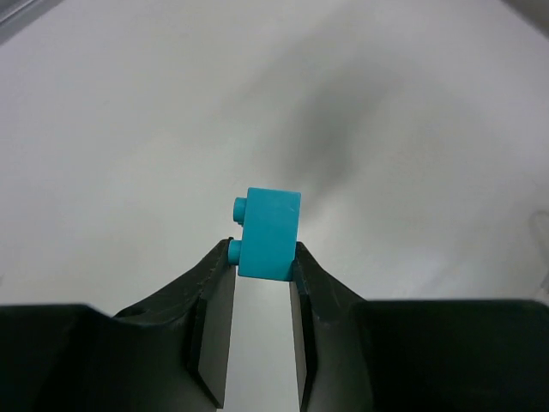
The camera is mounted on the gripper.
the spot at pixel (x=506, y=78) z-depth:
47.2 cm
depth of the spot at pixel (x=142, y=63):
42.8 cm
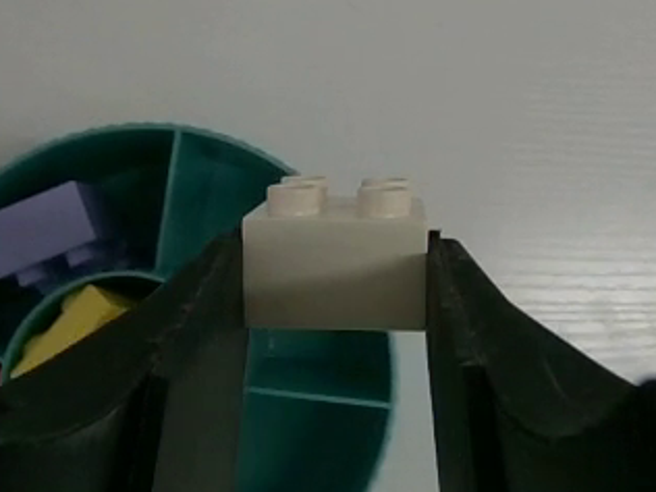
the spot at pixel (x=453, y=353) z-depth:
10.3 cm
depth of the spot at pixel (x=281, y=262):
14.8 cm
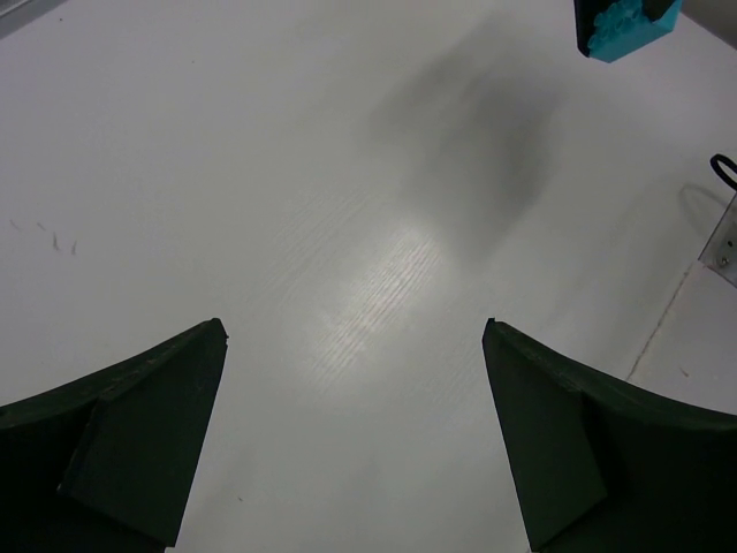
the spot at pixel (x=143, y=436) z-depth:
9.8 cm
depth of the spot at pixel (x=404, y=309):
41.7 cm
